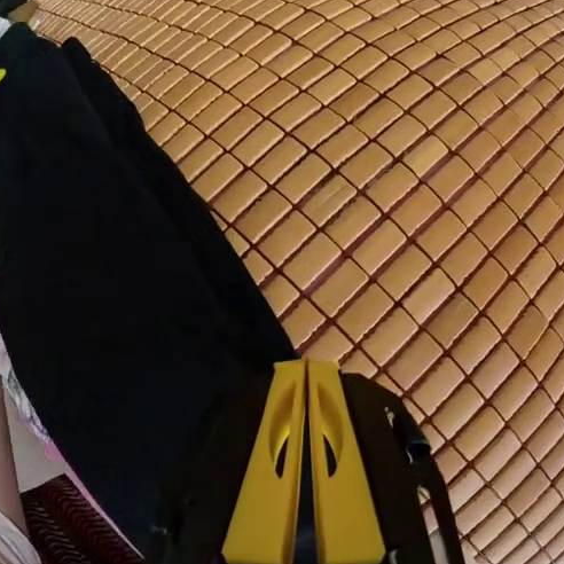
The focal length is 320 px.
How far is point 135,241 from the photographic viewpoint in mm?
210

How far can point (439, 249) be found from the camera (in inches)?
7.43

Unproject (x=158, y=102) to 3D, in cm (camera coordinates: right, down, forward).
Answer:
(-9.8, -14.9, 23.5)

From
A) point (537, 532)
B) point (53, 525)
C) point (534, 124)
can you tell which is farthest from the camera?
point (53, 525)

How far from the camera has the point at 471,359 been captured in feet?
0.566

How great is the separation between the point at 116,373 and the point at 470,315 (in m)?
0.236

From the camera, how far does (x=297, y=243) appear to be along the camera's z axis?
199 millimetres

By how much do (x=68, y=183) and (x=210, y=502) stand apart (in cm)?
26.3

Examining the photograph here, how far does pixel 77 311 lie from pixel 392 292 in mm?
216

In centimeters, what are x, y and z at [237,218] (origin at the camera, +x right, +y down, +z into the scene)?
(-2.8, -4.1, 20.7)

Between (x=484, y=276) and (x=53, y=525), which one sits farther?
(x=53, y=525)

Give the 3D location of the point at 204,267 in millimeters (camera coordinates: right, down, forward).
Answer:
(-49, -10, 203)

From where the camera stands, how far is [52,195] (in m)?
0.226

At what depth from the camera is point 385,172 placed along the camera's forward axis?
7.93 inches

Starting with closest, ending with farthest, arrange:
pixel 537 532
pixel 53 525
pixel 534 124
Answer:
1. pixel 537 532
2. pixel 534 124
3. pixel 53 525

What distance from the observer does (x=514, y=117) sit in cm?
19.7

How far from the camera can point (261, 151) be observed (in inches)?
8.43

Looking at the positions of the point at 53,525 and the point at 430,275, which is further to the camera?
the point at 53,525

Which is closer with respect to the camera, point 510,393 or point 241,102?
point 510,393

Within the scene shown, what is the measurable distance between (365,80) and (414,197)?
0.331 feet

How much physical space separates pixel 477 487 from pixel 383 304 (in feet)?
0.454

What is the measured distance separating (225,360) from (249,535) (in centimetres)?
14.3

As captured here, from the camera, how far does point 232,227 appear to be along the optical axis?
206 millimetres
